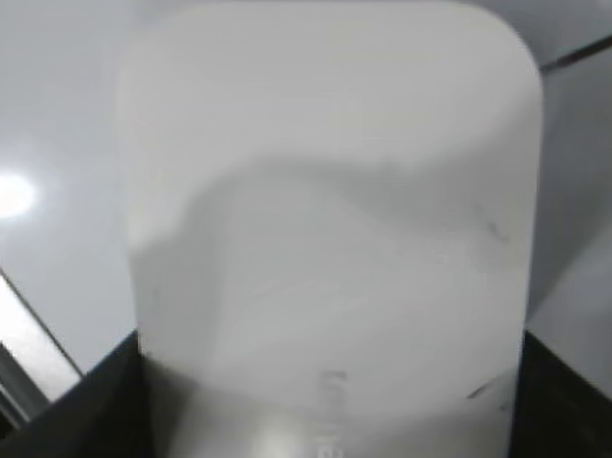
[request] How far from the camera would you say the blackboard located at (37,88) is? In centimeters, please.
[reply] Around 12.8 cm
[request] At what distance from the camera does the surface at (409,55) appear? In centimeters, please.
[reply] Around 8.3 cm
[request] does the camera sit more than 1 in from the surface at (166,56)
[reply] Yes
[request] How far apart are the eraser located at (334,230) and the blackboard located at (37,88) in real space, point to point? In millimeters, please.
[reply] Around 74 mm
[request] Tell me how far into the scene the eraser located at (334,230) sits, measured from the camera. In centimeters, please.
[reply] Around 9.0 cm
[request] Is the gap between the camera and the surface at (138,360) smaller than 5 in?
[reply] Yes
